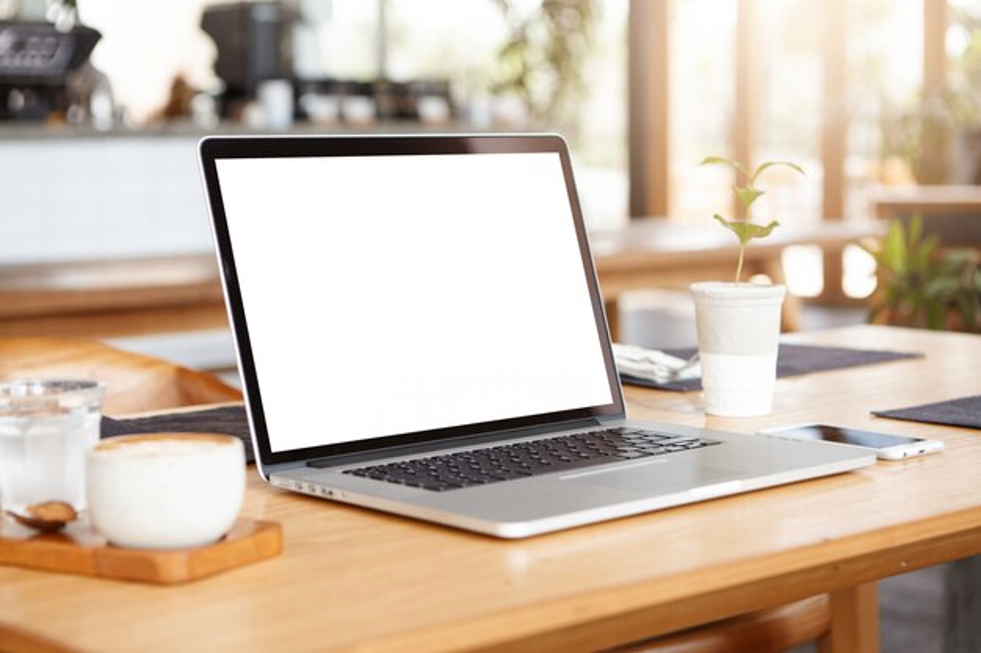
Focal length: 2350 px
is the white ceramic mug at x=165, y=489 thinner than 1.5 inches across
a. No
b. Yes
a
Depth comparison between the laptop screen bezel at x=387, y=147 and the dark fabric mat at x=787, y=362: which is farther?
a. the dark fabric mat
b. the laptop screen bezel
a
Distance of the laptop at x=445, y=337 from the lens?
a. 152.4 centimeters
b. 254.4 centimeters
a
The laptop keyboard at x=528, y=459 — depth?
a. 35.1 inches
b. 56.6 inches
b
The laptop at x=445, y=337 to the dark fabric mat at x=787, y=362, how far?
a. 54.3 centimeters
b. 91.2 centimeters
a
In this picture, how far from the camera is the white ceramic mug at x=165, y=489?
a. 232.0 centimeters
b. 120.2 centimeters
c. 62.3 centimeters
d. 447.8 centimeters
b
